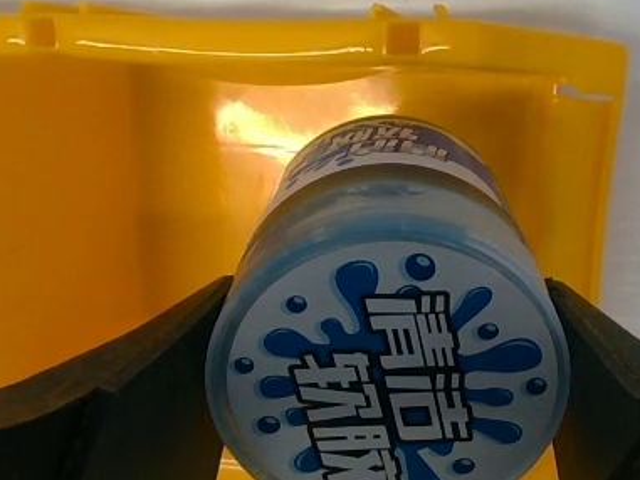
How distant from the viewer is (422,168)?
0.393 feet

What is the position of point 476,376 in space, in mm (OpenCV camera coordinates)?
(26, 23, 108)

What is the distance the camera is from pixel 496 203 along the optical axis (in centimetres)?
12.3

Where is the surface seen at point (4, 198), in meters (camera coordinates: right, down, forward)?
(-0.086, -0.012, 0.194)

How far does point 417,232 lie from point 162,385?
44mm

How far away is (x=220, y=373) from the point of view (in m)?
0.11

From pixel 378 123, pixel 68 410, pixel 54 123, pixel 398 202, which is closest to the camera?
pixel 68 410

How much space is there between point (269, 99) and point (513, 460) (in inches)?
6.17

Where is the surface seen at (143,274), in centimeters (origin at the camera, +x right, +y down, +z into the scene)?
(-6.5, 1.3, 25.9)

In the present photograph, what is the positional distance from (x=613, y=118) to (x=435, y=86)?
64mm

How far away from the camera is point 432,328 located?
0.344 ft

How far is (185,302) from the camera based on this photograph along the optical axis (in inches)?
5.18

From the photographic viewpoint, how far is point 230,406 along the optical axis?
11.6 centimetres

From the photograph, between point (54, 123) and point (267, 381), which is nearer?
point (267, 381)

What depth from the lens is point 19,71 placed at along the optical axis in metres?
0.18

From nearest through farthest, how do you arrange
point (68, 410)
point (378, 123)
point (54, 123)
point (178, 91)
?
point (68, 410)
point (378, 123)
point (54, 123)
point (178, 91)

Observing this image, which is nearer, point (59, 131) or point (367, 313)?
point (367, 313)

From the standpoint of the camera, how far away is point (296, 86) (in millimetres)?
229

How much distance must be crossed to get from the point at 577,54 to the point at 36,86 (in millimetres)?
148

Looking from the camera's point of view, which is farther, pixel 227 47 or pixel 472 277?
pixel 227 47

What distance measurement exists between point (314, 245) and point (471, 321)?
1.08 inches

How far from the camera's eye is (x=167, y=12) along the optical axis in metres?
0.24

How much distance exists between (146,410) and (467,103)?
0.505 ft
